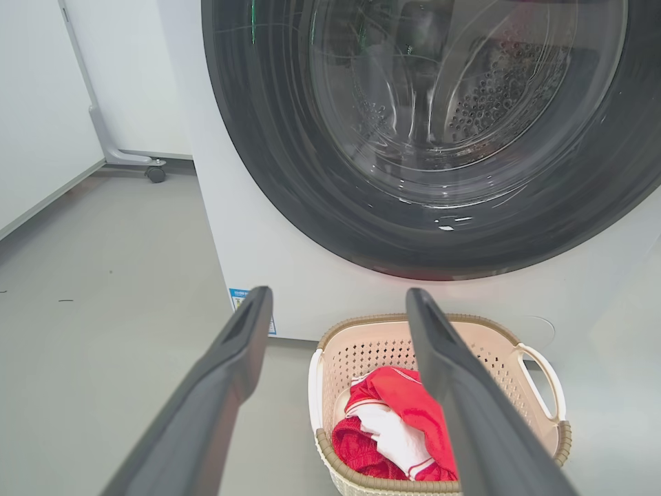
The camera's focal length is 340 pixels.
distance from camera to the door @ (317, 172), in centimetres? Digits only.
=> 38.1
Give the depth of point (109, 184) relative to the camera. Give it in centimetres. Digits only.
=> 116.7
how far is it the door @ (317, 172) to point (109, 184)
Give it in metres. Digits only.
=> 1.082
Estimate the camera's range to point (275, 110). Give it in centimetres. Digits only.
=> 34.9
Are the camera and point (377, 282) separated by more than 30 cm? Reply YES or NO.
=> YES.
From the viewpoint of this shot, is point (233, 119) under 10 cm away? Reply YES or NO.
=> NO.
